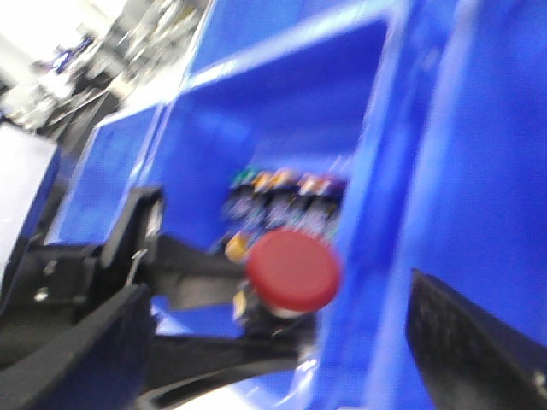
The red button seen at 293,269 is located 1.4 inches from the end effector's fingertips.
